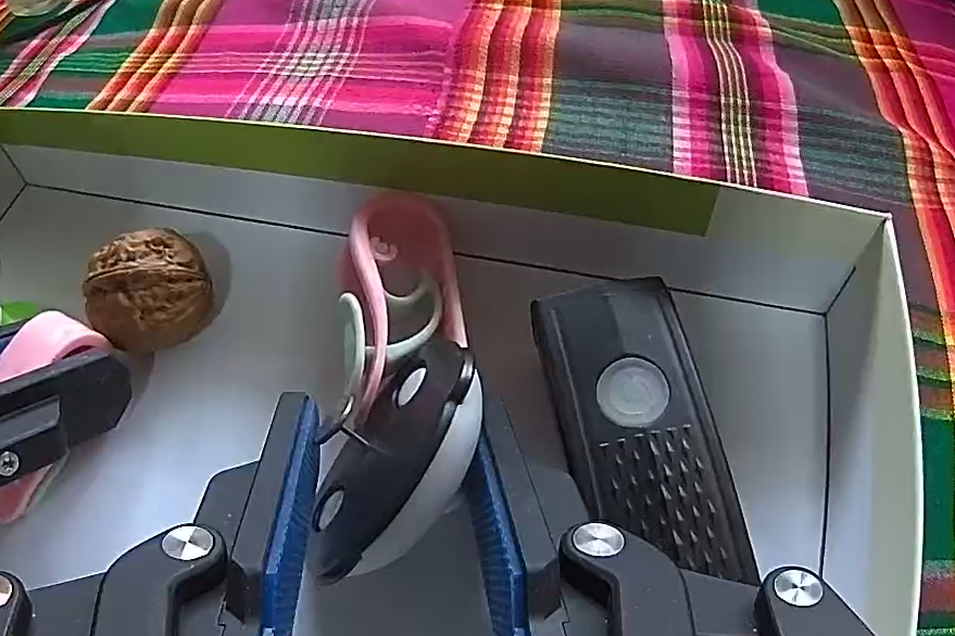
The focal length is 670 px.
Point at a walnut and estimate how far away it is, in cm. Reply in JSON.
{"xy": [149, 285], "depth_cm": 13.9}
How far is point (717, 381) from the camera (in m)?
0.125
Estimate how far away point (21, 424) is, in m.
0.109
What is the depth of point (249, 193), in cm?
16.2
